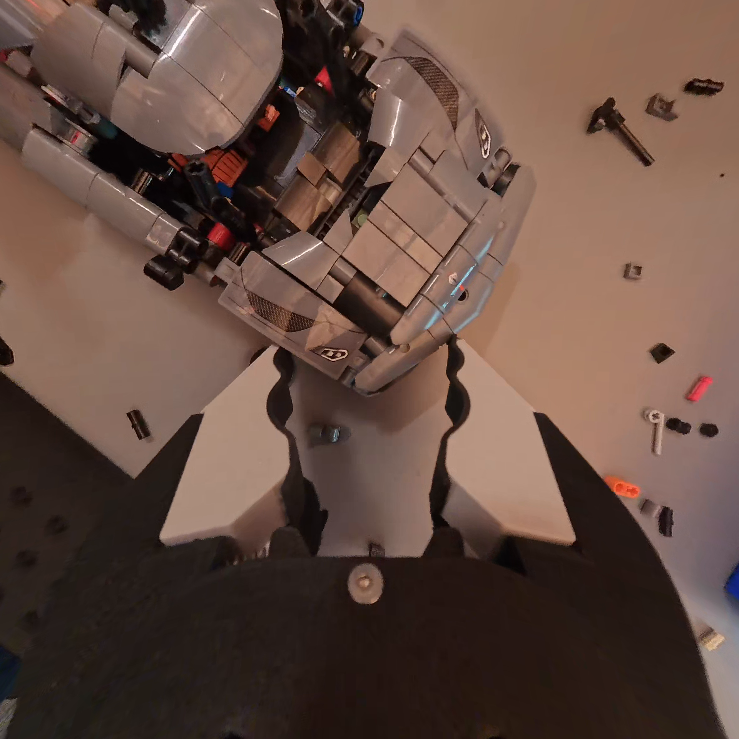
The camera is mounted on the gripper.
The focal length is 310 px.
### Distance of the spot at column 661, row 232 from camera < 9.1 cm? Return JSON.
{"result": false}

### the spot at column 13, row 32 further from lens than the spot at column 72, row 555
Return JSON.
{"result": false}

### I'm wondering how far the spot at column 436, row 492 is from the spot at column 59, row 288. (in cm) Return JSON.
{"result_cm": 21.0}

### Distance from camera: which is greater, the spot at column 436, row 492 or the spot at column 255, row 333? Return JSON.
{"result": "spot at column 255, row 333"}

### How far from the camera would you say the spot at column 619, row 70 is? (in cm) Return JSON.
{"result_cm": 16.3}

### For this image, determine the depth of the spot at column 59, row 288. (in cm) Return JSON.
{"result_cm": 16.2}

### Compute the norm of the vector from the spot at column 13, row 32 to the spot at column 255, row 333. (in cm) Return JSON.
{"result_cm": 11.8}

